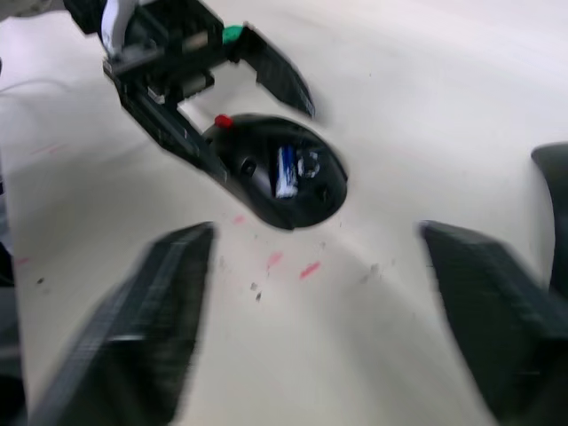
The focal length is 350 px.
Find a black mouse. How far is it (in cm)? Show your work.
Pixel: (247, 153)
Edges: (219, 115), (332, 214)
Span in pixels = sqrt((332 - 219)^2 + (214 - 115)^2) = 150 px
Actual span: about 9.5 cm
Depth = focal length * actual span / span in pixels = 350 * 9.5 / 150 = 22.2 cm
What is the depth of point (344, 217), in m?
0.210
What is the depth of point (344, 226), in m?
0.205
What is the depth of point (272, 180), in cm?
19.7
